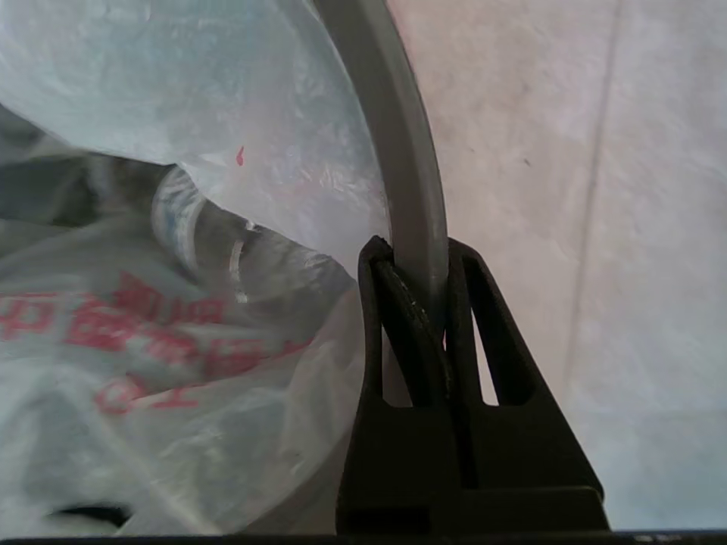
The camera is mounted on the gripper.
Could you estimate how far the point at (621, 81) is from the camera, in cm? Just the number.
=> 36.3
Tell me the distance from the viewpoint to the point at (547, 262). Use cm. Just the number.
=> 41.2
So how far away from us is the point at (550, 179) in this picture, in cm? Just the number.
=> 38.9
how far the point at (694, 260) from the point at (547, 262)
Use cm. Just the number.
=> 13.4
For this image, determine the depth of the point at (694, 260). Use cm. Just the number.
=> 41.1
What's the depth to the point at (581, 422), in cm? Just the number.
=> 46.0
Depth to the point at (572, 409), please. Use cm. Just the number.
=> 45.5
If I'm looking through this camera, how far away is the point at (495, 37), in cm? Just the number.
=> 35.7
